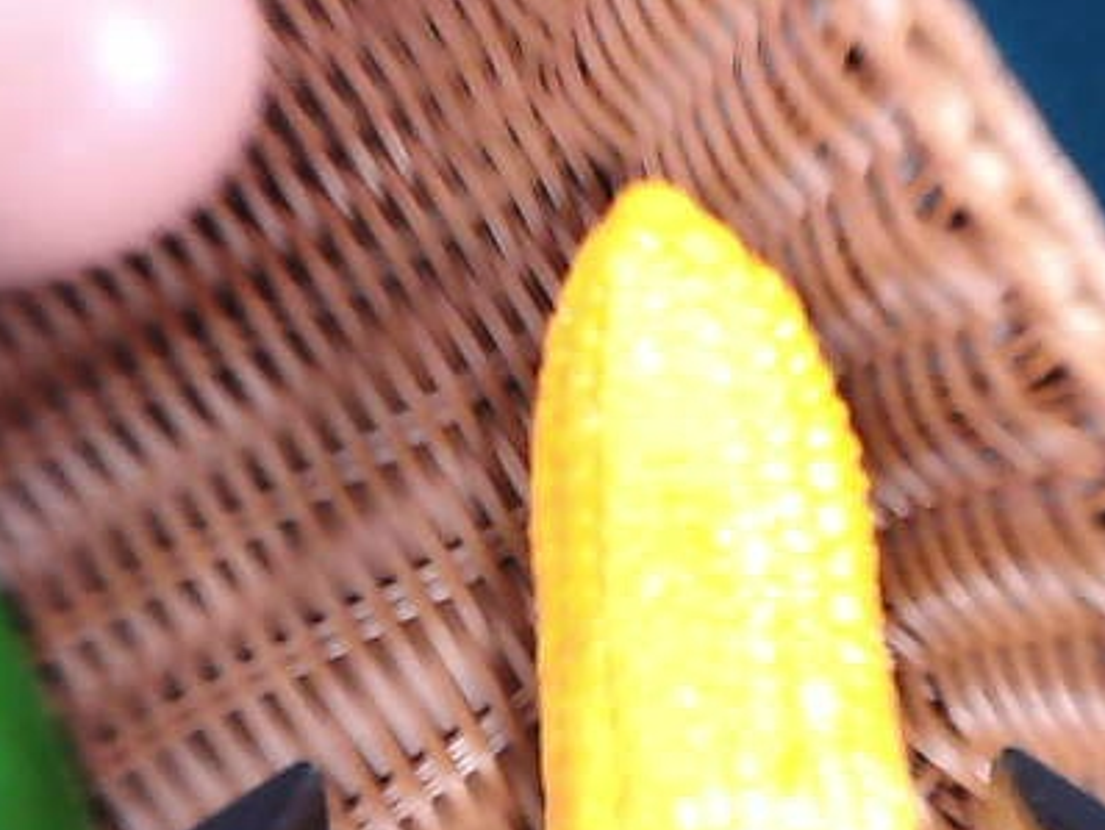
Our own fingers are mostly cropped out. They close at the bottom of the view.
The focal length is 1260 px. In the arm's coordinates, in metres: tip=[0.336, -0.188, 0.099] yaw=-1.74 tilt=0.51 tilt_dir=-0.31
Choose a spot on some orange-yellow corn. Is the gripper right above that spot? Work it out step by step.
Orange-yellow corn: at (731, 739)
Spot straight below the gripper: (655, 771)
Offset right in the image ≈ 0.009 m
Offset up in the image ≈ 0.003 m
Image right, in the arm's axes = (cos(yaw), sin(yaw)) = (cos(-1.74), sin(-1.74)) = (-0.168, -0.986)
Image up, in the arm's axes = (-sin(yaw), cos(yaw)) = (0.986, -0.168)
Move = offset right × image right + offset up × image up = 0.009 × (-0.168, -0.986) + 0.003 × (0.986, -0.168) = (0.001, -0.009) m
Goal = tip + move = (0.336, -0.188) + (0.001, -0.009) = (0.337, -0.197) m
Distance to move = √(0.001² + (-0.009)²) = 0.009 m
Lined up (within 0.02 m)? 0.009 < 0.02, so yes
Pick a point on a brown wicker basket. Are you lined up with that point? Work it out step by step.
Brown wicker basket: at (1059, 434)
Spot straight below the gripper: (655, 771)
Offset right in the image ≈ 0.048 m
Offset up in the image ≈ 0.040 m
Image right, in the arm's axes = (cos(yaw), sin(yaw)) = (cos(-1.74), sin(-1.74)) = (-0.168, -0.986)
Image up, in the arm's axes = (-sin(yaw), cos(yaw)) = (0.986, -0.168)
Move = offset right × image right + offset up × image up = 0.048 × (-0.168, -0.986) + 0.040 × (0.986, -0.168) = (0.031, -0.054) m
Goal = tip + move = (0.336, -0.188) + (0.031, -0.054) = (0.367, -0.242) m
Distance to move = √(0.031² + (-0.054)²) = 0.062 m
Lined up (within 0.02 m)? 0.062 ≥ 0.02, so no
